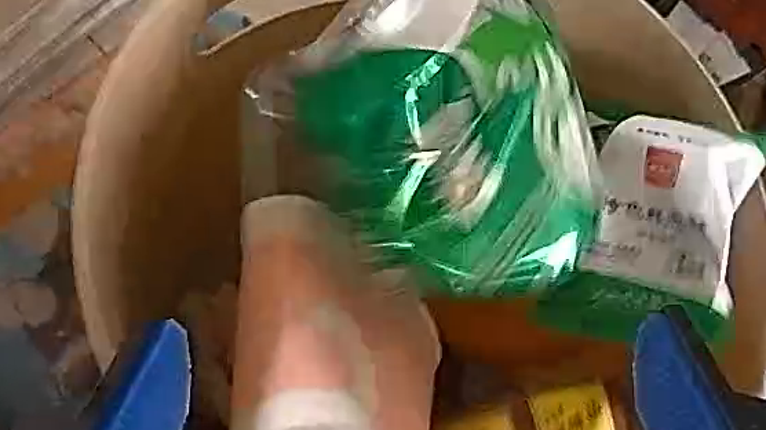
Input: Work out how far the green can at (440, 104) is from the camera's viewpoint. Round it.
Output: Around 22 centimetres.
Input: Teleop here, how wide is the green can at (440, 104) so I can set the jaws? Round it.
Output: The green can at (440, 104): about 10 centimetres.
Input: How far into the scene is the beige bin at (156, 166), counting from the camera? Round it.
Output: 23 centimetres or so.
